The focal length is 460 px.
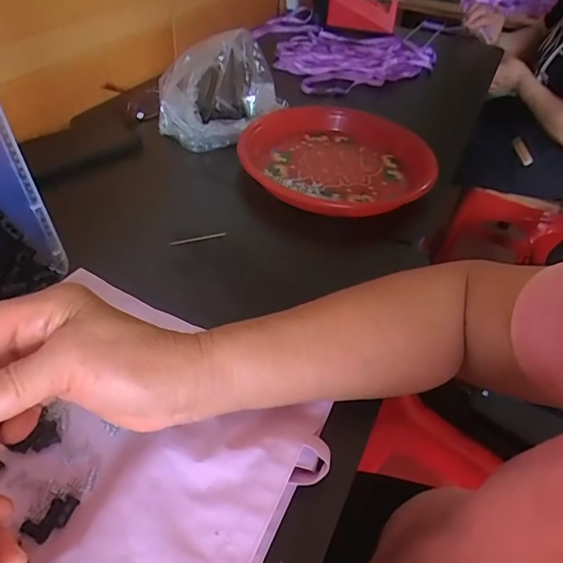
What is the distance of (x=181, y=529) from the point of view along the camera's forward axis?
0.853 ft

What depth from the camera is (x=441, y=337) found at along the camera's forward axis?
313 mm

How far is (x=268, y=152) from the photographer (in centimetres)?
58.2

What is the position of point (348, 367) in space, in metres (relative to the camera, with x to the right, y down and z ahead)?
(0.044, 0.055, 0.298)

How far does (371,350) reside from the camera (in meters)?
0.301

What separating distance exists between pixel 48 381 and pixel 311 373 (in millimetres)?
146

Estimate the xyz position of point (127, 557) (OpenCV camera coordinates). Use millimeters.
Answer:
(-82, 147, 247)

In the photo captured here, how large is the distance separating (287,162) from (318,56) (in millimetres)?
359

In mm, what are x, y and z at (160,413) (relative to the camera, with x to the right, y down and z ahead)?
(-66, 72, 252)

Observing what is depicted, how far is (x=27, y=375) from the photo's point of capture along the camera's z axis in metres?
0.222

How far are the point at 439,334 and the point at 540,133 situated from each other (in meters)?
0.881

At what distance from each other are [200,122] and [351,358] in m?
0.394

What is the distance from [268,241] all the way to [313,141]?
0.164 meters

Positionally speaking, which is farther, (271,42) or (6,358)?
(271,42)

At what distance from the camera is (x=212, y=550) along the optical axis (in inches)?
10.01

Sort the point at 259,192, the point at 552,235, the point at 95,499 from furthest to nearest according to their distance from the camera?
1. the point at 552,235
2. the point at 259,192
3. the point at 95,499

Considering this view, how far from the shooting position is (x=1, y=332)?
0.231m

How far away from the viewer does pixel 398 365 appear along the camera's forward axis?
12.32 inches

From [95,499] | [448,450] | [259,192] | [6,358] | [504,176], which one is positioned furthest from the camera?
[504,176]

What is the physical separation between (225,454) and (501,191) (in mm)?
1081

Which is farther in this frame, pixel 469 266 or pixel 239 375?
pixel 469 266

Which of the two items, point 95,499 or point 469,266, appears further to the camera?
point 469,266

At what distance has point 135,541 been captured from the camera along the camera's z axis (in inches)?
9.95
